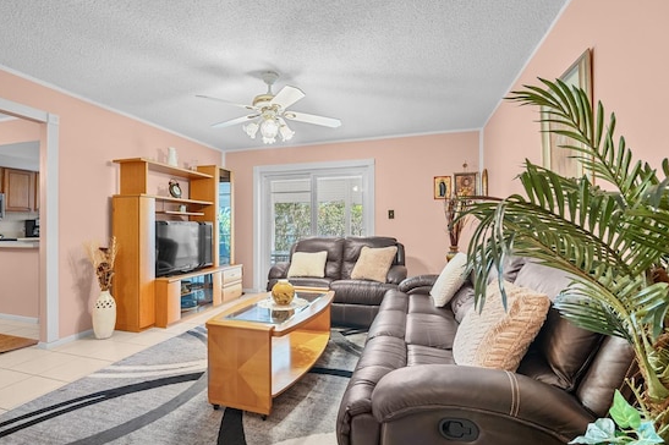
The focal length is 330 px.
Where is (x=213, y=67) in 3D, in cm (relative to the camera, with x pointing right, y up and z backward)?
(-102, 130, -275)

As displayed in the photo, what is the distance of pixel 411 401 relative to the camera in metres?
1.12

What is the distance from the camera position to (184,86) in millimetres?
3151

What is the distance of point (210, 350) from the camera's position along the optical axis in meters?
2.03

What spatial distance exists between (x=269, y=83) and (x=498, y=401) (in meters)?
2.82

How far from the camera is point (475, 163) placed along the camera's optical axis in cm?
478

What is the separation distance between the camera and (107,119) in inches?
145

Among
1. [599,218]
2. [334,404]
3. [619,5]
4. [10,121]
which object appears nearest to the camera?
[599,218]

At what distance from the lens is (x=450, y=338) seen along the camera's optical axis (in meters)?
2.12

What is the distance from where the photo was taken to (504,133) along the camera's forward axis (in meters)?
3.50

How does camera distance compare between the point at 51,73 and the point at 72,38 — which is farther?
the point at 51,73

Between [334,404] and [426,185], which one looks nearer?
[334,404]

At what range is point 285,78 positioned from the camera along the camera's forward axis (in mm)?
2995

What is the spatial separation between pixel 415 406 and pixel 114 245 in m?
3.51

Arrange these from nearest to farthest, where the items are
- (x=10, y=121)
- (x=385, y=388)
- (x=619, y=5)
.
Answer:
1. (x=385, y=388)
2. (x=619, y=5)
3. (x=10, y=121)

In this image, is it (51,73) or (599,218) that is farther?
(51,73)

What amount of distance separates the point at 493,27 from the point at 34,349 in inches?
185

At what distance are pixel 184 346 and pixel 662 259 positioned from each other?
3434 mm

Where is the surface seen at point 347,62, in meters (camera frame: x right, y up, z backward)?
(0.11, 1.31, -2.72)

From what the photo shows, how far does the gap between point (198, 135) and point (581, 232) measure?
5029mm

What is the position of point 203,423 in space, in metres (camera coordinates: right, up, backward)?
(-0.77, -1.17, -1.92)

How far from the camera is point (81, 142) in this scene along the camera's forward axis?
3401 millimetres

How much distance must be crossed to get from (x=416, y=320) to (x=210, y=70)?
264 cm
